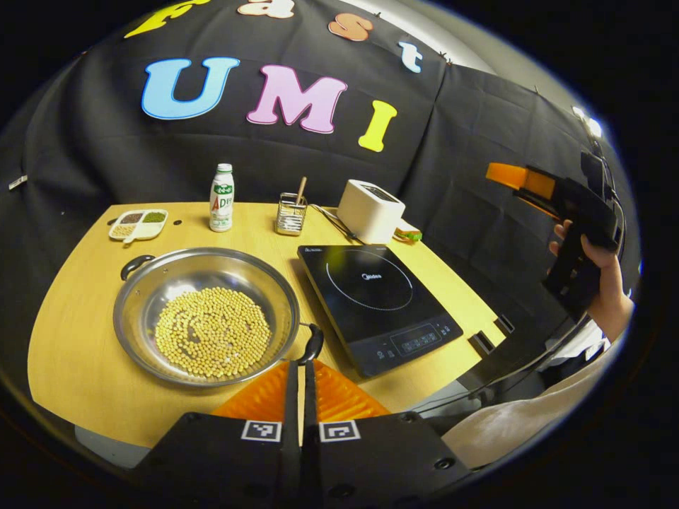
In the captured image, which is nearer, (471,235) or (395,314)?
(395,314)

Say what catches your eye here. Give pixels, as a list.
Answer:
- table (73, 354)

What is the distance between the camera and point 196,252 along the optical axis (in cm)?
34.2

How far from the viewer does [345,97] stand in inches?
28.42

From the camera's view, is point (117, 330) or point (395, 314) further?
point (395, 314)

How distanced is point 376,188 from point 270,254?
0.477 m

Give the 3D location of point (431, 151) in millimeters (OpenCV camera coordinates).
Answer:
(488, -576, 965)

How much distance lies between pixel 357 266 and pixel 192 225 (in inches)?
18.71

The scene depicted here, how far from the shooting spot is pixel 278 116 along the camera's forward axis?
68.0 cm

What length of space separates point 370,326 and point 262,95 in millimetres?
880

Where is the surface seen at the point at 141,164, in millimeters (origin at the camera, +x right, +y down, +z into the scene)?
(-660, -371, 494)

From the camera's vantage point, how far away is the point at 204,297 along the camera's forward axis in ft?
1.109

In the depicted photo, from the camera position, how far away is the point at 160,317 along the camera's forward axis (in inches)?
10.48

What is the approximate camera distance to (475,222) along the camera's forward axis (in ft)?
3.796

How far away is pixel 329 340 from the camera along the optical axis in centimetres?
36.9

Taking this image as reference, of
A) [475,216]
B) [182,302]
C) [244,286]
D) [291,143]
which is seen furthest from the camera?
[475,216]

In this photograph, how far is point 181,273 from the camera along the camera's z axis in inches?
12.93

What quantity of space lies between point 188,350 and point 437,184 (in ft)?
3.883
